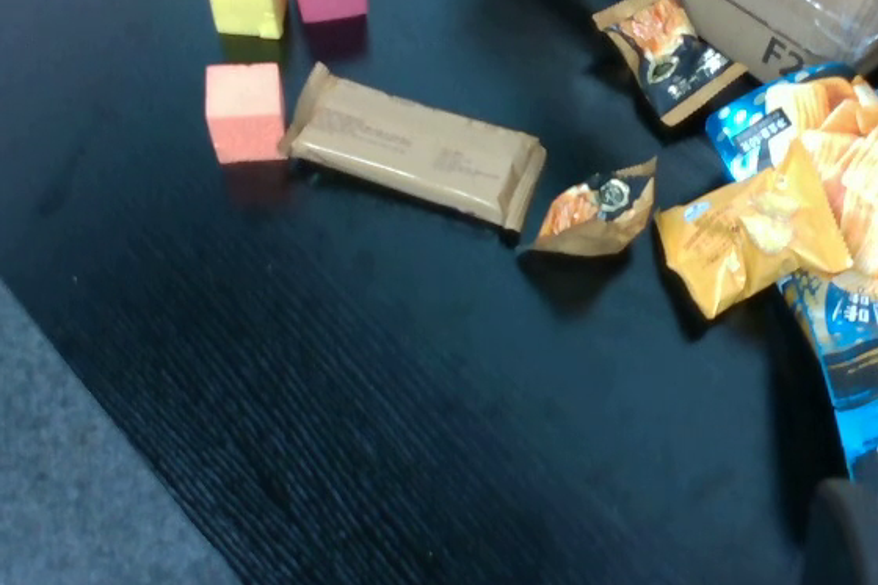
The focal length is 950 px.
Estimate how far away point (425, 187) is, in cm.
49.2
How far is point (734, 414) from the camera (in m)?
0.452
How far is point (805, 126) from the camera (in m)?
0.484
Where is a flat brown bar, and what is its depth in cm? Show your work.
Pixel: (416, 149)
Opposite edges: (297, 107), (535, 187)
Size in pixels = √((535 - 297)² + (187 - 107)²) = 251 px
Physical size ≈ 13.4 cm
Distance = focal length · physical size / size in pixels = 950 · 13.4 / 251 = 50.7 cm
